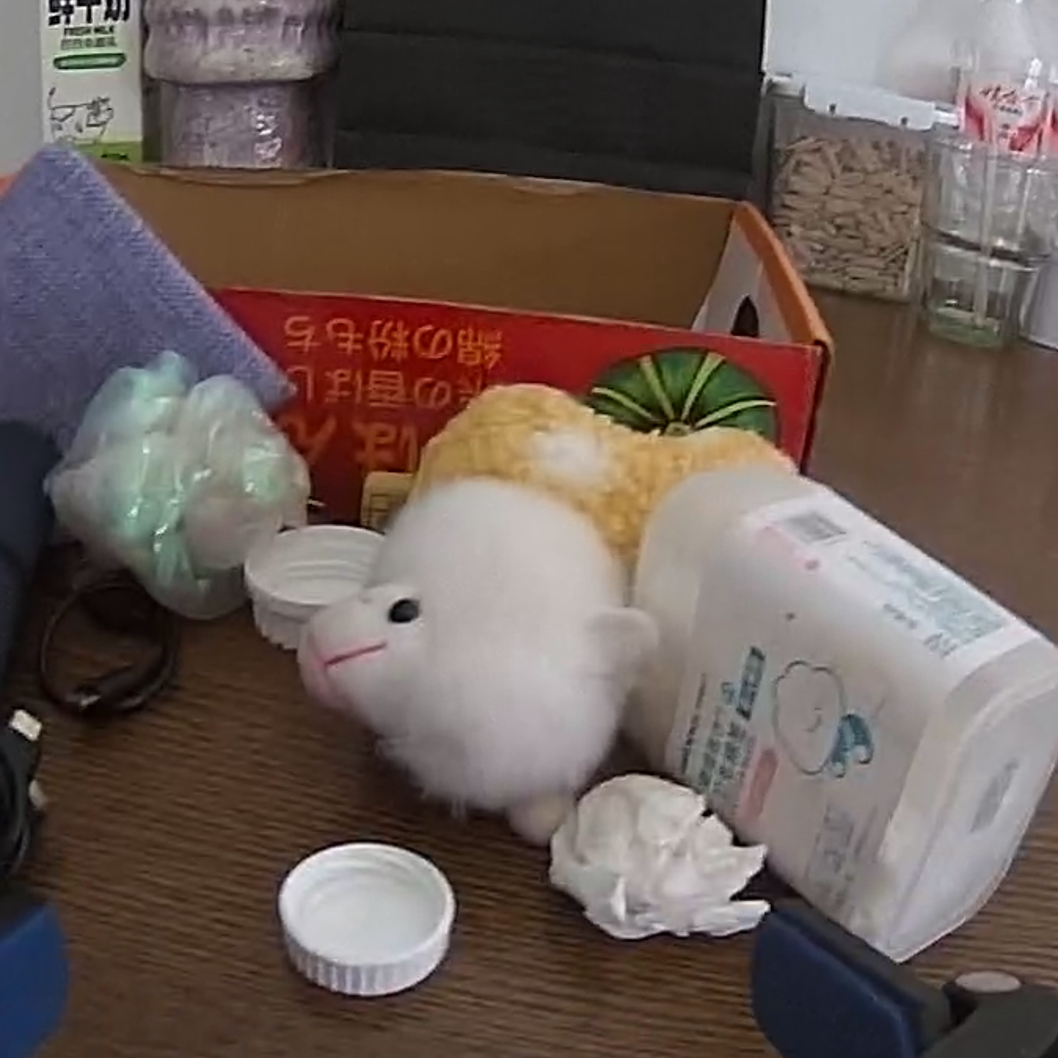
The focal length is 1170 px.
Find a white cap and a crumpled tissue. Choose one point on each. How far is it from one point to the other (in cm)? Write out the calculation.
White cap: pixel (368, 917), depth ≈ 20.2 cm
Crumpled tissue: pixel (650, 854), depth ≈ 20.3 cm
Difference across the image ≈ 5.1 cm
Depth difference = 20.3 - 20.2 = 0.1 cm
Straight-line distance = sqrt(difference across the image^2 + depth difference^2) = sqrt(5.1^2 + 0.1^2) = 5.1 cm
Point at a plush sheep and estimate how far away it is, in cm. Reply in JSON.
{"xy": [493, 634], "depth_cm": 21.8}
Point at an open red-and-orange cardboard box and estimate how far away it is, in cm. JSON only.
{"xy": [493, 336], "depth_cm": 30.3}
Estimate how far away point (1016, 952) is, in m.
0.205
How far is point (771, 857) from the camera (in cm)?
20.5
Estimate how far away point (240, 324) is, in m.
0.312
